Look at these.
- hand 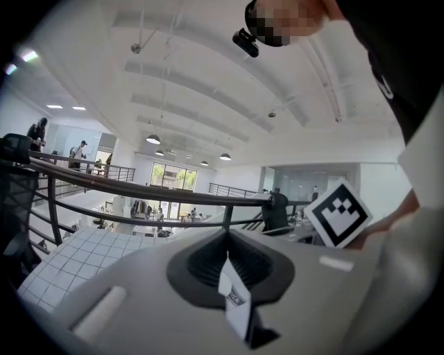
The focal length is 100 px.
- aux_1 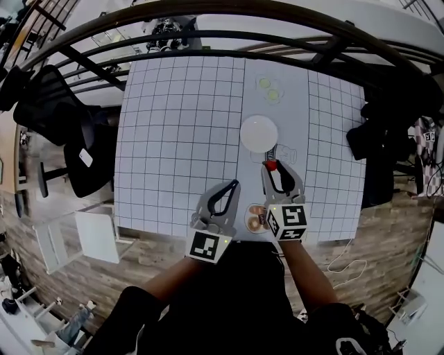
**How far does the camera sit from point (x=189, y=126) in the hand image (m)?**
4.48 metres.

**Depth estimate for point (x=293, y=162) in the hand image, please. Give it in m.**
3.42 metres.

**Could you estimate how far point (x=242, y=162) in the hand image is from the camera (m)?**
5.28 metres.

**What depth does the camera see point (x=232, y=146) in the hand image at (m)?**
5.83 metres.

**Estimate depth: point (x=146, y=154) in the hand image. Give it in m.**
5.34 metres.

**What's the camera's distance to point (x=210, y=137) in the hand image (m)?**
5.32 metres.

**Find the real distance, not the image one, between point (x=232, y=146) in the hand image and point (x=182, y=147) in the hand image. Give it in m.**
2.98 metres.

